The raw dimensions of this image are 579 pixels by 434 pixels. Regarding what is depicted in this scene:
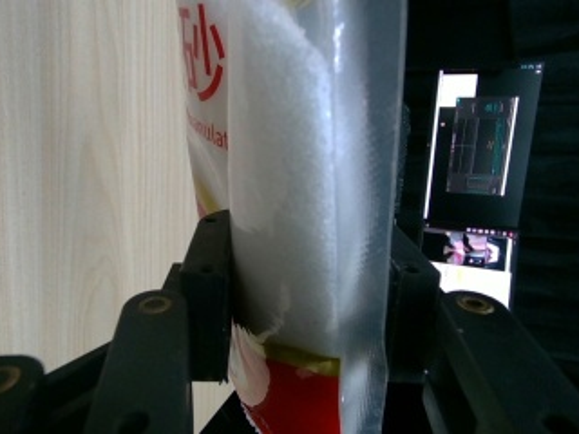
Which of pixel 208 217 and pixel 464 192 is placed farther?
pixel 464 192

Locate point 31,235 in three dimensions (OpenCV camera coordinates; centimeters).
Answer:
(-13.9, 1.0, 20.0)

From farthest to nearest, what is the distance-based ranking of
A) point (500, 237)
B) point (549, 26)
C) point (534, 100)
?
1. point (549, 26)
2. point (500, 237)
3. point (534, 100)

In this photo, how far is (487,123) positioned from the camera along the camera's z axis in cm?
147.2

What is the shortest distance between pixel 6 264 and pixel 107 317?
0.090 metres

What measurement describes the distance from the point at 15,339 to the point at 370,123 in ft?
0.726

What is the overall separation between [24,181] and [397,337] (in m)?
0.200

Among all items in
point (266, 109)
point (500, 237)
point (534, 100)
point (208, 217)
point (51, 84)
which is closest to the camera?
point (266, 109)

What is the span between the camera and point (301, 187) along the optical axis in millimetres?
65

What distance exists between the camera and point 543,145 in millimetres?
1738

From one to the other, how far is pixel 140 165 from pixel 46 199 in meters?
0.083

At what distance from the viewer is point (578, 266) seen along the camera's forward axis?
5.800 ft

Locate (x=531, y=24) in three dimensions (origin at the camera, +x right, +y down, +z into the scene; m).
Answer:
(0.977, -0.784, 1.669)

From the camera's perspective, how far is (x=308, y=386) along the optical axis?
76 mm

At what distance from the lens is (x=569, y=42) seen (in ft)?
5.420

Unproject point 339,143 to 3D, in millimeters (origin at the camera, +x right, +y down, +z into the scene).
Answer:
(8, -11, 63)

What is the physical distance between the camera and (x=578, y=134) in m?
1.701

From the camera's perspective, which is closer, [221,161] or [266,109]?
[266,109]

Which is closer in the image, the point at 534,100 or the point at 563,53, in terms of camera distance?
the point at 534,100

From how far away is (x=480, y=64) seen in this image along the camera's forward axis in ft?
4.680

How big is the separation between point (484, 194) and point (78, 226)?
5.080ft

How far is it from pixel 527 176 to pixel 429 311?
5.381 ft

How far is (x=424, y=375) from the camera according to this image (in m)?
0.081
